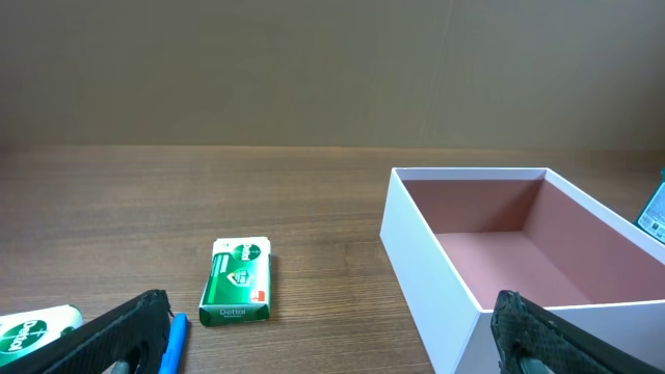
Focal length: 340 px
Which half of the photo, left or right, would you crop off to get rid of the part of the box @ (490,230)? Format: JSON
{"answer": "right"}

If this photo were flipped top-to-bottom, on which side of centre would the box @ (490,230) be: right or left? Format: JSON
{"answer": "right"}

